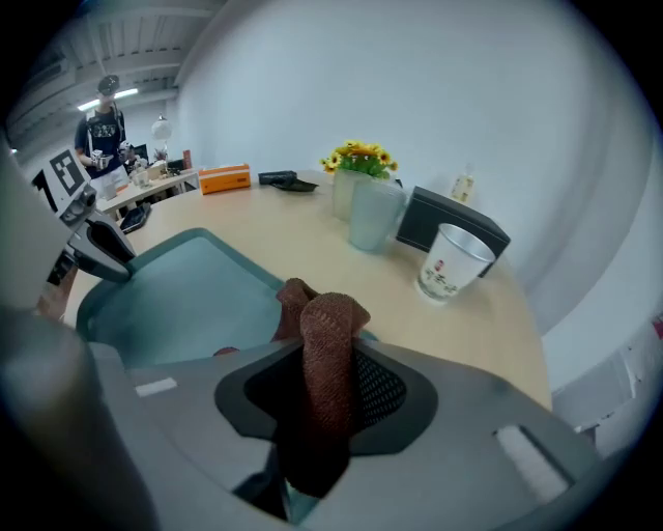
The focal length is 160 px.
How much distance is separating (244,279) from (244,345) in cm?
8.0

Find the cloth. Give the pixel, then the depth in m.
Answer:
[329,347], 0.084 m

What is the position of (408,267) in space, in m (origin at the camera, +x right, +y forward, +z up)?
(0.123, 0.233, -0.008)

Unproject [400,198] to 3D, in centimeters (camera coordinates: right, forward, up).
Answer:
(8.9, 18.2, 8.1)

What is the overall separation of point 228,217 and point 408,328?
0.366 meters

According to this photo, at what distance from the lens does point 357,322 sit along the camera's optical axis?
0.106 meters

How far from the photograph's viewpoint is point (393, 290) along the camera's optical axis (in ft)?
0.627

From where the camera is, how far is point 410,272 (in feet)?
0.734

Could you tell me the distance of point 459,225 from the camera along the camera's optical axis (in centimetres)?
21.9

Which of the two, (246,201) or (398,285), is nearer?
(398,285)

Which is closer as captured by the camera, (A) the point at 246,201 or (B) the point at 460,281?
(B) the point at 460,281

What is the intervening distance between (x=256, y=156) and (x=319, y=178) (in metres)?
0.828

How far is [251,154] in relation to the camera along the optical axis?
3.449ft

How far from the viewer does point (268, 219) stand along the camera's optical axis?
0.962 feet

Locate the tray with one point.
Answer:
[177,296]

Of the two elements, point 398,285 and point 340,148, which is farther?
point 340,148

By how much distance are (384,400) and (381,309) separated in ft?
0.378

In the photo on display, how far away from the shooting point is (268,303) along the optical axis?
151 millimetres

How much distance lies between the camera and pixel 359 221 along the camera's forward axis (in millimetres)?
224
